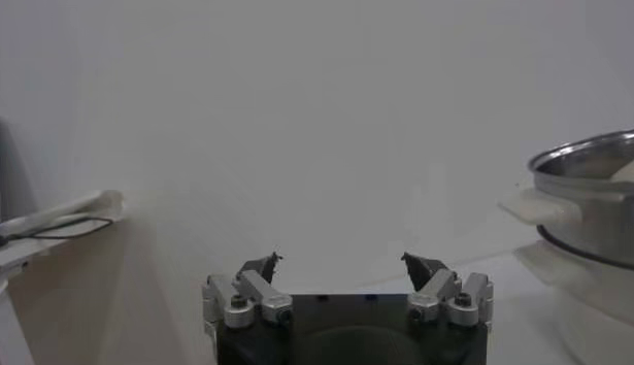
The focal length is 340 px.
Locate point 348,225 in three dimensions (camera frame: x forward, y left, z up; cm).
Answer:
(67.3, -6.4, -8.5)

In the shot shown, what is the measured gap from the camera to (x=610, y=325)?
30.3 centimetres

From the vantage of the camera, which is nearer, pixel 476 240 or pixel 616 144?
pixel 616 144

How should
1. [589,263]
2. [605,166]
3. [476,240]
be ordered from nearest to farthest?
[589,263]
[605,166]
[476,240]

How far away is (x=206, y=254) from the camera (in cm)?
69.3

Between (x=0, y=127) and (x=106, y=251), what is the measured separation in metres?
0.301

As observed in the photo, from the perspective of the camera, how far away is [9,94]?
24.99 inches

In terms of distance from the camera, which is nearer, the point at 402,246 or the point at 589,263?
the point at 589,263

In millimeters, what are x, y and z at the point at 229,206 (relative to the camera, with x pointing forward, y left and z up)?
(669, 172, -47)

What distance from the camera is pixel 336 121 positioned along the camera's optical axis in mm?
629

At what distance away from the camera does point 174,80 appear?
620mm

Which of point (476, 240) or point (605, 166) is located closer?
point (605, 166)

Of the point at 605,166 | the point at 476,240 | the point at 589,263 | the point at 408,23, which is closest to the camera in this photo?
the point at 589,263

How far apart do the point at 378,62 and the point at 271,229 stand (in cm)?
37.5

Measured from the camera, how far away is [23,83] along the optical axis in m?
0.629

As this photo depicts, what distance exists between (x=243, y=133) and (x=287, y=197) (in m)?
0.146

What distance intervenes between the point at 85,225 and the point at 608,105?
95.6cm

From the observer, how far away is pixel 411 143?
0.635 meters

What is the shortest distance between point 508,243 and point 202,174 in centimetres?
62.2

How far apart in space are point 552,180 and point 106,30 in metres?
0.718

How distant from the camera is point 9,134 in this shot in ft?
2.135

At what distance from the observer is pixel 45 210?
613 millimetres

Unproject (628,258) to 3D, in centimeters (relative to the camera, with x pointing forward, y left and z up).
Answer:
(26.8, -25.3, -6.1)
